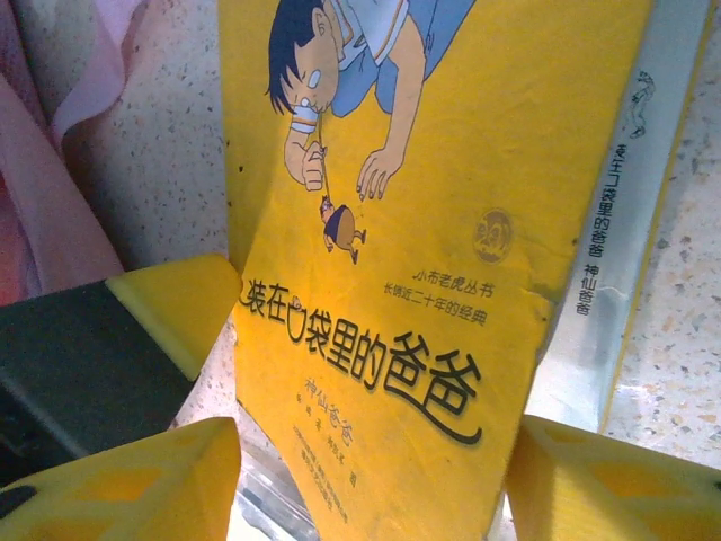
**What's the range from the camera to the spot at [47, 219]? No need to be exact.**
20 cm

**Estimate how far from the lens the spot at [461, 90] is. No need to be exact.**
9 cm

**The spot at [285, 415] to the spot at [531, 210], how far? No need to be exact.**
12 cm

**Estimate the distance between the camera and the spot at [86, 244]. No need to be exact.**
21 cm

